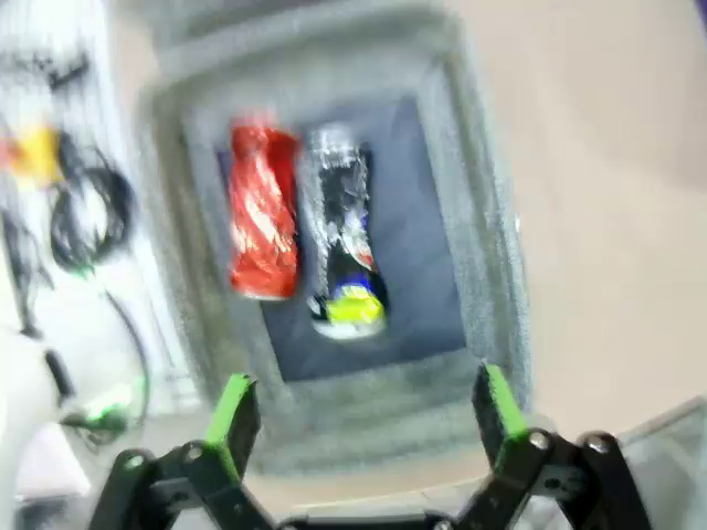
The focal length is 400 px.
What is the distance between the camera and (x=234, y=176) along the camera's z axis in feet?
0.896

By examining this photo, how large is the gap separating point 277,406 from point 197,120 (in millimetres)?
246

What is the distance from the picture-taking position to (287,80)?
278 millimetres

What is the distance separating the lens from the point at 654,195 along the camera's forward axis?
11.29 inches

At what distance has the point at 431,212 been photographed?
298 mm

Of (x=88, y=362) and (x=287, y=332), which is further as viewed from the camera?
(x=88, y=362)

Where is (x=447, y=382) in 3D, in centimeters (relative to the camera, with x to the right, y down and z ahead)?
(7.6, 8.9, 31.1)

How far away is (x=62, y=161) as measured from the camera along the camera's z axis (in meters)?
0.443

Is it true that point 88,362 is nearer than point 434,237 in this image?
No

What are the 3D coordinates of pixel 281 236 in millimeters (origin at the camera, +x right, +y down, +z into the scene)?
(-50, -25, 274)

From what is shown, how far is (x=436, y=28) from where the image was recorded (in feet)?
0.705

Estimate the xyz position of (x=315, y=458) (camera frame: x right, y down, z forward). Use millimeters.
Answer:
(-28, 138, 274)

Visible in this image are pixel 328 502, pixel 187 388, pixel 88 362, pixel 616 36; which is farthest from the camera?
pixel 187 388

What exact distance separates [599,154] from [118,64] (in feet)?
1.433

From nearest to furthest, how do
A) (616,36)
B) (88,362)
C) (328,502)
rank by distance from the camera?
(616,36) → (328,502) → (88,362)

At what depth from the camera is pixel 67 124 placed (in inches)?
17.88

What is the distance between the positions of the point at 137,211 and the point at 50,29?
38.3cm

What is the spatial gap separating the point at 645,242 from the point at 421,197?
0.701 feet

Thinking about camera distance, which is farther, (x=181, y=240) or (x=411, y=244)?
(x=411, y=244)

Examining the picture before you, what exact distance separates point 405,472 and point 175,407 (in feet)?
1.110

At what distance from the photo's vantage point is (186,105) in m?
0.269

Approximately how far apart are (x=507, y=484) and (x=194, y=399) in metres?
0.507

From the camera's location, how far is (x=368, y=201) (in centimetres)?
30.1
